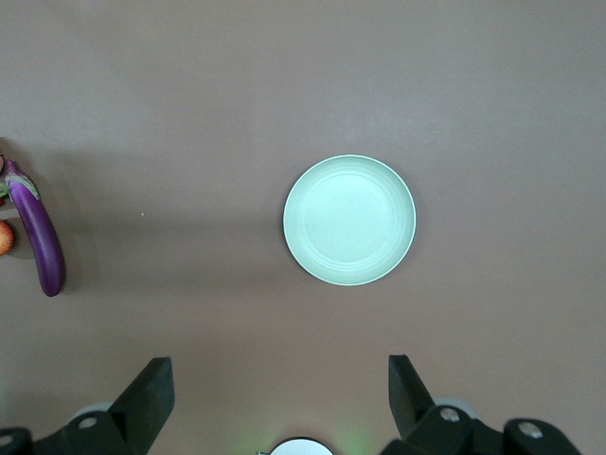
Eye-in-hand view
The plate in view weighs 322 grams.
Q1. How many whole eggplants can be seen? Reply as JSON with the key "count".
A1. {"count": 1}

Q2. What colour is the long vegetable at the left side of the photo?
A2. Purple

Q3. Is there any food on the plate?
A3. No

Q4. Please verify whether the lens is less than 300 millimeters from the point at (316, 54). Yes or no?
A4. no

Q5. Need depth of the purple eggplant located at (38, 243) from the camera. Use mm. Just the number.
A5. 632

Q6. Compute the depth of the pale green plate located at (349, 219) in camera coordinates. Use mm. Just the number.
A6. 634

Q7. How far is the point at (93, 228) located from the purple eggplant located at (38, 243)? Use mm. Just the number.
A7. 87

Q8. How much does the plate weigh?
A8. The plate weighs 322 grams.

